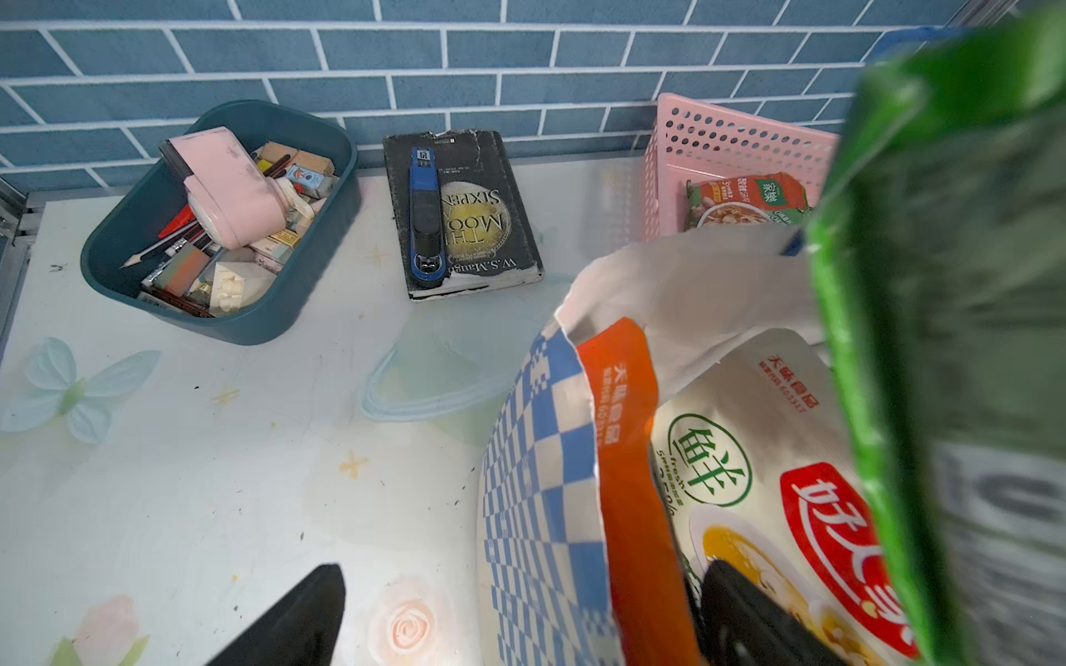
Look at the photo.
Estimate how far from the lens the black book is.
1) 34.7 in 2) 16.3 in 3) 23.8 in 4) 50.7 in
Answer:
2
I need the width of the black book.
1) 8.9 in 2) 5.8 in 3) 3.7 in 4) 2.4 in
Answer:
2
